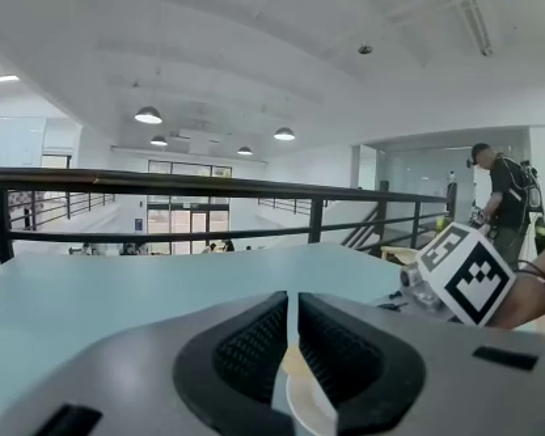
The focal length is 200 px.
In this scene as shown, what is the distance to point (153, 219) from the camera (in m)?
7.03

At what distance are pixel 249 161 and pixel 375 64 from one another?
4.71 m

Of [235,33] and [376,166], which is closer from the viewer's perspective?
[235,33]

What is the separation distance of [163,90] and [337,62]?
4.21 metres

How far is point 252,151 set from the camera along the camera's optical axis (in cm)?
661.6

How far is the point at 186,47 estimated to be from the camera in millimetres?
2948

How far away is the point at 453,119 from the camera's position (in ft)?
7.49

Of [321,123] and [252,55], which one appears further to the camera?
[321,123]

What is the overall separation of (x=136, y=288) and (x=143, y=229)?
25.808 feet

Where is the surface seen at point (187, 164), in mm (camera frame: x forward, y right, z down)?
(6237, -2833, -1730)

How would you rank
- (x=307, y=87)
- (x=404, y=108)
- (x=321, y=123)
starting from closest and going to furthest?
(x=404, y=108), (x=307, y=87), (x=321, y=123)

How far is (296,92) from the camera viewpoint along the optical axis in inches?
175.73

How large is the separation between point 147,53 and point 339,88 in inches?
175.40

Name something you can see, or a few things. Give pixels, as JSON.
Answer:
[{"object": "plate", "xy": [315, 413]}, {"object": "person", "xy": [505, 203]}]

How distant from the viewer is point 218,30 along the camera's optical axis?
2535 millimetres

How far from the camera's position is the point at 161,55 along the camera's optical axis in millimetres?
2946

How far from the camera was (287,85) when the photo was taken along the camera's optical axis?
14.161 feet

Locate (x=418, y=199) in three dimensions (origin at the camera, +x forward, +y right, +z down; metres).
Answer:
(1.687, 1.468, -0.155)
